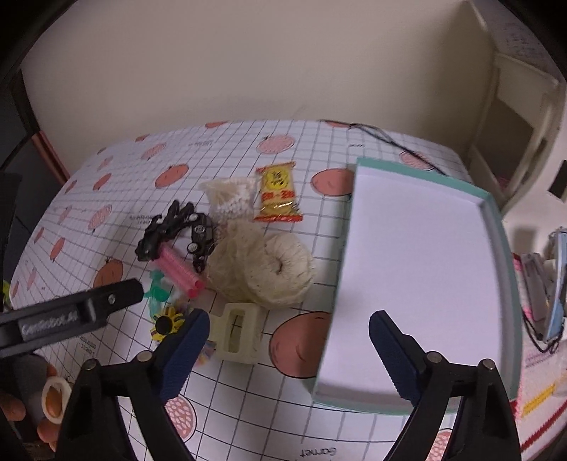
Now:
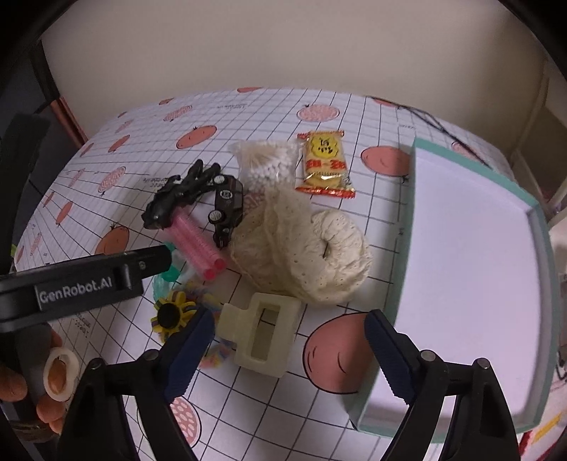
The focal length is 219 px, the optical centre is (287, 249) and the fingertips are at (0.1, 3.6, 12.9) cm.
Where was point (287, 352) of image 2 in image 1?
[254, 347]
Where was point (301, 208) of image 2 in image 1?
[254, 236]
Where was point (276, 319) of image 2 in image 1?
[242, 321]
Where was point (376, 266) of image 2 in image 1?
[322, 274]
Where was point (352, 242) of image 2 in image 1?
[299, 257]
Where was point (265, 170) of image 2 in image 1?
[229, 206]
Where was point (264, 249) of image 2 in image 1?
[229, 269]
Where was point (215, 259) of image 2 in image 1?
[195, 281]
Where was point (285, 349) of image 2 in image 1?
[251, 344]
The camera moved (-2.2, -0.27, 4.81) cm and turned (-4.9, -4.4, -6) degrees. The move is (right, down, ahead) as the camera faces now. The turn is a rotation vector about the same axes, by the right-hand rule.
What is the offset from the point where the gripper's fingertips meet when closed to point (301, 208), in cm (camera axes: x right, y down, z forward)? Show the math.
Match in image 1: (254, 236)
Lens distortion: small
With the camera's turn undone = (254, 236) rotated by (4.9, 4.4, 6) degrees = (273, 215)
Parallax in x = 273 − 301 = -28 px
Pixels from centre = 273 − 287 = -14 px
Depth = (focal length × move right − pixels from centre × move ahead) / parallax = (219 × (-2.2) − (-14) × 4.81) / (-28) = (-481.8 − (-67.34)) / (-28) = -414.46 / (-28) = 14.8 cm
Right of the camera = (x − centre x) × depth / focal length = (301 − 287) × 14.8 / 219 = 0.9 cm
Down from the camera = (y − centre y) × depth / focal length = (208 − 249) × 14.8 / 219 = -2.8 cm
From the fingertips = (right, down, depth) − fingertips = (0.9, -2.8, 14.8) − (0.1, 3.6, 12.9) = (0.8, -6.4, 1.9) cm
Between the fingers? no
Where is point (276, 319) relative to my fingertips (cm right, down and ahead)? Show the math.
Match in image 1: (242, 321)
Lens distortion: too large to triangulate
Depth ≈ 15.7 cm
Right of the camera ≈ -0.8 cm
Down from the camera ≈ 5.2 cm
From the fingertips = (right, down, depth) − fingertips = (-0.8, 5.2, 15.7) − (0.1, 3.6, 12.9) = (-0.9, 1.6, 2.8) cm
Between the fingers? no
